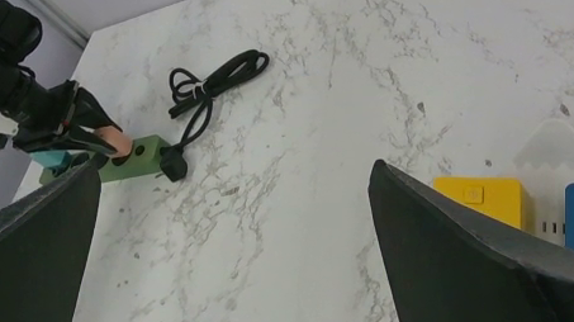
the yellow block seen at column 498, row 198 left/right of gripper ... Right.
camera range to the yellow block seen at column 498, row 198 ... 33.4cm.
